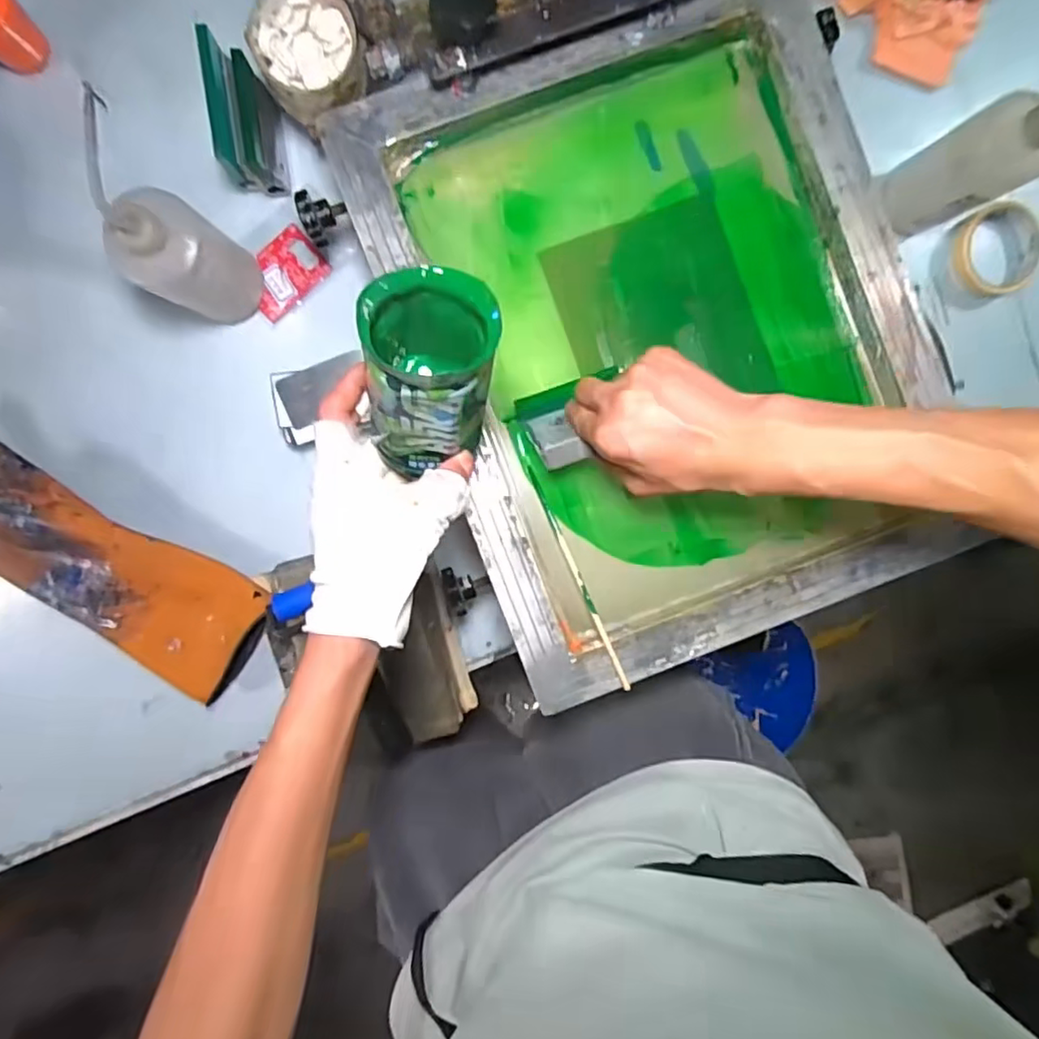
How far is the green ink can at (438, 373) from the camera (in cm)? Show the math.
Edge pixels: (415, 266), (415, 478)
Physical size ≈ 12.5 cm
Apparent size = 478 − 266 = 212 px
Focal length ≈ 620 px
Distance = focal length × physical size / apparent size = 620 × 12.5 / 212 = 36.6 cm
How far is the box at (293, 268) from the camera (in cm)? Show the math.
Edge pixels: (258, 310), (322, 253)
Physical size ≈ 8.3 cm
Apparent size = √((322 − 258)² + (310 − 253)²) = 86 px
Distance = focal length × physical size / apparent size = 620 × 8.3 / 86 = 59.8 cm
